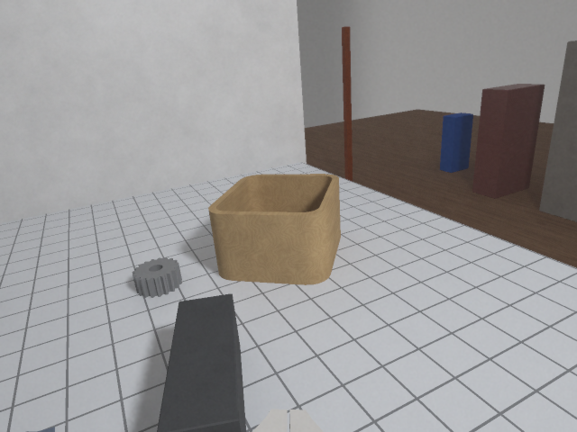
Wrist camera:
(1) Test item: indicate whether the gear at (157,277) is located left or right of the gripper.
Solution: left
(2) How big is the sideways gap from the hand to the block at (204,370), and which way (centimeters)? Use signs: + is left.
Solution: 4.8
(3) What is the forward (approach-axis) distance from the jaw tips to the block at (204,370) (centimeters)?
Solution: 7.7
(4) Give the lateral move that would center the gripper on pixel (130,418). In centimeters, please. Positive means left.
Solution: 10.3
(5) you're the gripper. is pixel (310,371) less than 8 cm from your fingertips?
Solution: No
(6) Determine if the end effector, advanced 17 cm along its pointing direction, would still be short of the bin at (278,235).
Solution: Yes
